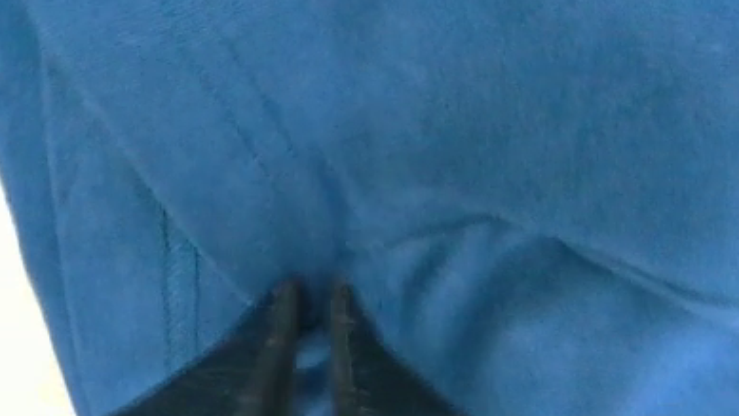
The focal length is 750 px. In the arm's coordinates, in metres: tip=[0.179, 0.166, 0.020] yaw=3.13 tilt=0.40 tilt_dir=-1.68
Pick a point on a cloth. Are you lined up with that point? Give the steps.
Cloth: at (320, 18)
Going straight down, the gripper lands at: (311, 296)
Gap right in the image ≈ 0.003 m
Gap up in the image ≈ 0.057 m
Image right, in the arm's axes = (cos(yaw), sin(yaw)) = (cos(3.13), sin(3.13)) = (-1.000, 0.012)
Image up, in the arm's axes = (-sin(yaw), cos(yaw)) = (-0.012, -1.000)
Move = gap right × image right + gap up × image up = 0.003 × (-1.000, 0.012) + 0.057 × (-0.012, -1.000) = (-0.004, -0.057) m
Goal = tip + move = (0.179, 0.166) + (-0.004, -0.057) = (0.175, 0.109) m
Distance to move = √((-0.004)² + (-0.057)²) = 0.057 m
Lined up (within 0.02 m)? 0.057 ≥ 0.02, so no
